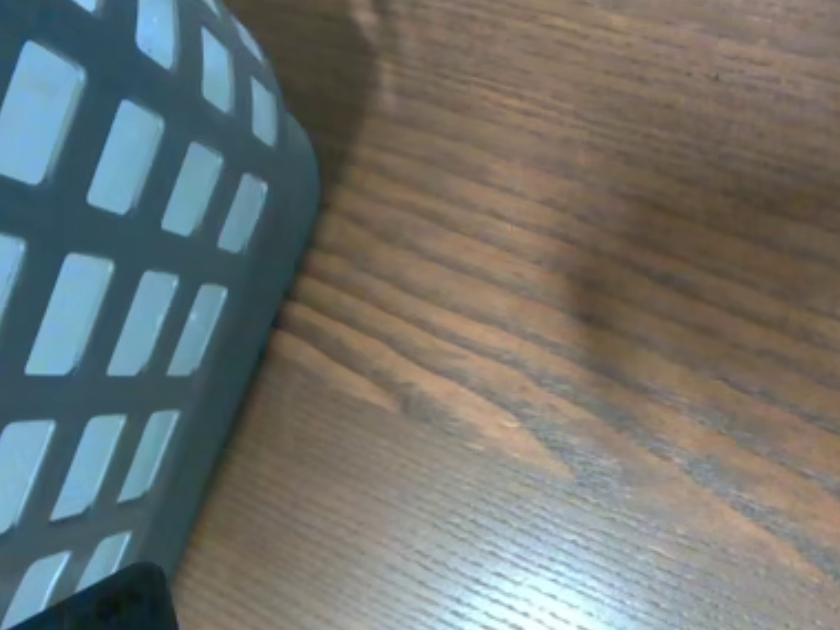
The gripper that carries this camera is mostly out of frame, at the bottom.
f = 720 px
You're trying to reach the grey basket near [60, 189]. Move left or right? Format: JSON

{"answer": "left"}

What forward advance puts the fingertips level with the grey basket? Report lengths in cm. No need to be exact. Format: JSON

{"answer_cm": 6}

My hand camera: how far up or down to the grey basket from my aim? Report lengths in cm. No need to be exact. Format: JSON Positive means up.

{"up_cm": 4}

